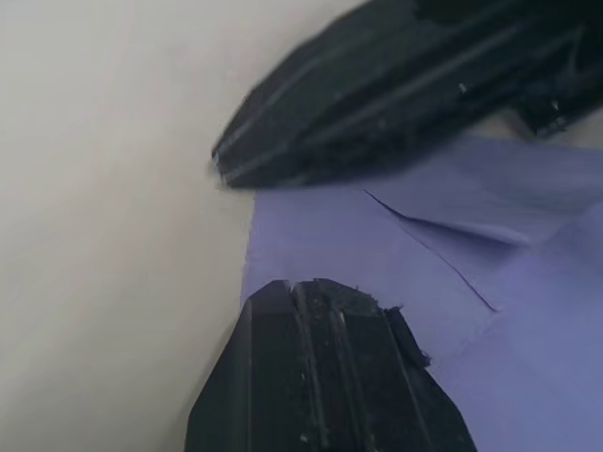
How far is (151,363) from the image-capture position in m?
0.095

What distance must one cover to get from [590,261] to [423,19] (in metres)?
0.060

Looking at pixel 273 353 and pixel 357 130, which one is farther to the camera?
pixel 357 130

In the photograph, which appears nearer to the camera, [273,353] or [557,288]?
[273,353]

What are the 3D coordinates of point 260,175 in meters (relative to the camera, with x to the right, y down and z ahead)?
(-0.009, -0.011, 0.111)

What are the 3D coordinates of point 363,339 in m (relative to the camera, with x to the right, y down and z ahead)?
(0.008, 0.015, 0.068)

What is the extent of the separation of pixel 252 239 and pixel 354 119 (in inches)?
1.28

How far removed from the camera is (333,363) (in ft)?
0.212

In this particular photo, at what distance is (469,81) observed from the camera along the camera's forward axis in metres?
0.102

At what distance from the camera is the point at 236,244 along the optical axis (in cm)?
11.4

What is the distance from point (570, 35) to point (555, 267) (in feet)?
0.149

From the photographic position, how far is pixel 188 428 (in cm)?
6.4

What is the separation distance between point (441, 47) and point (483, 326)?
54 mm

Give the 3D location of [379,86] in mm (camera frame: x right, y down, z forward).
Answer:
(15, -27, 103)

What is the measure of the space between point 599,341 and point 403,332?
0.177 ft

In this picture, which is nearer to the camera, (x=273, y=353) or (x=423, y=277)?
(x=273, y=353)

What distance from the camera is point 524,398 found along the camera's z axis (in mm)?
96

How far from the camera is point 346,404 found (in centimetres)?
6.0

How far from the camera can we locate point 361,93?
10.3 cm

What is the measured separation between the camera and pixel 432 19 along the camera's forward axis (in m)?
0.105
